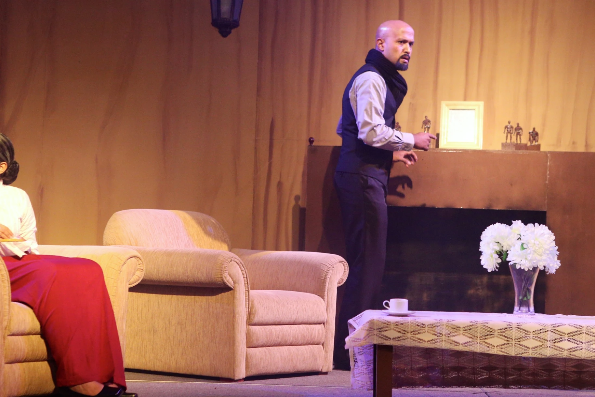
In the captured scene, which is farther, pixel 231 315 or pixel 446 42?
pixel 446 42

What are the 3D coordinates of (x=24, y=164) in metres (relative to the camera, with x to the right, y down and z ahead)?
(-1.78, -0.22, 5.09)

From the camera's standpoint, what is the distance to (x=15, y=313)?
8.93 ft

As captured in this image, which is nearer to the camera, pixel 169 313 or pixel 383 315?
pixel 383 315

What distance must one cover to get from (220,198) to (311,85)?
0.95 metres

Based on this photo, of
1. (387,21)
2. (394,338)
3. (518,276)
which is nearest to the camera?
(394,338)

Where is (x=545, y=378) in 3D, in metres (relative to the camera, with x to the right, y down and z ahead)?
(0.89, 0.65, 2.86)

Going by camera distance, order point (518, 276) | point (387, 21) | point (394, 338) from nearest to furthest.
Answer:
point (394, 338), point (518, 276), point (387, 21)

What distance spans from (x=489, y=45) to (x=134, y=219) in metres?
2.61

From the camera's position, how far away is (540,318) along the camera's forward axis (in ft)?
9.24

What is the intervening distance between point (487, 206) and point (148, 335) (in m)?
2.17

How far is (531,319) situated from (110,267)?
1.61 meters

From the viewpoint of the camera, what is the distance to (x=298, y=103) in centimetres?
513

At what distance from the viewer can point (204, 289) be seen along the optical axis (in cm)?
348

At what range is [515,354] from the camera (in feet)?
8.62

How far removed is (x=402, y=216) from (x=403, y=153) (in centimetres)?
67

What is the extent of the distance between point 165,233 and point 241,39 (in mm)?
1688

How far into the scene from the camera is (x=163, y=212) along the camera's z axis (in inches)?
162

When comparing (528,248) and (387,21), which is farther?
(387,21)

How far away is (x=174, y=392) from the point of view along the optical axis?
3.10 meters

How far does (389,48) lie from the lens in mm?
4344

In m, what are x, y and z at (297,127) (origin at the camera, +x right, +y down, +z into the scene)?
(0.00, -0.47, 5.12)

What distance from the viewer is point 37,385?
279 cm
